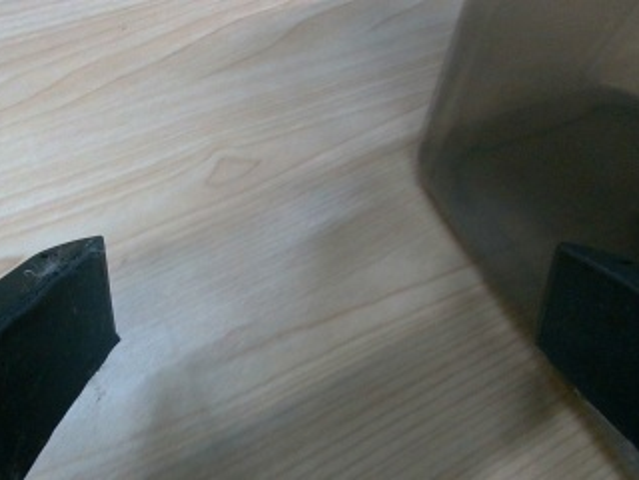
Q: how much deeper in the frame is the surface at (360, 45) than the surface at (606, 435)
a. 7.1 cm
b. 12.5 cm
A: a.
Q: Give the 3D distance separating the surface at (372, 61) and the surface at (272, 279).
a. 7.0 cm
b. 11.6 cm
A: b.
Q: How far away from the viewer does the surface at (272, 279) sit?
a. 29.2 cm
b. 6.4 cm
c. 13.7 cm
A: c.
